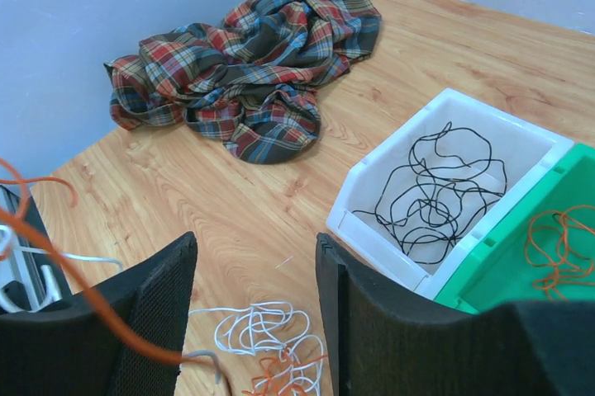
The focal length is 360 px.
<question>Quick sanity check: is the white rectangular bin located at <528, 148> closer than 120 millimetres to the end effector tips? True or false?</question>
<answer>False</answer>
